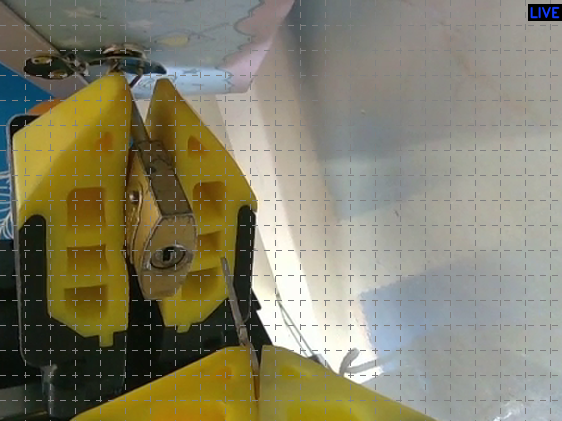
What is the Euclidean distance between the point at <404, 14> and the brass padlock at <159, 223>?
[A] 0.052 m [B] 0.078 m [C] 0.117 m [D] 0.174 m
[B] 0.078 m
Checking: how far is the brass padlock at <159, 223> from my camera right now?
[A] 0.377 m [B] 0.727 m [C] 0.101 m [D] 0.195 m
[C] 0.101 m
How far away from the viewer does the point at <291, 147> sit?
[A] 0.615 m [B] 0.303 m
[B] 0.303 m
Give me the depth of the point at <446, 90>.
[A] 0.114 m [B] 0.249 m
[A] 0.114 m
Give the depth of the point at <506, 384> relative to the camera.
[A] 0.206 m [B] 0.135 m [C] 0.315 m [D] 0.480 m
[B] 0.135 m
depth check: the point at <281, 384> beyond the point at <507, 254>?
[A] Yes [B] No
[B] No
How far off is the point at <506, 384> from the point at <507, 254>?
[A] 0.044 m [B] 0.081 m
[A] 0.044 m
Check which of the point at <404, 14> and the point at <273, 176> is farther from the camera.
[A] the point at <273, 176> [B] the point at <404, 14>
[A] the point at <273, 176>
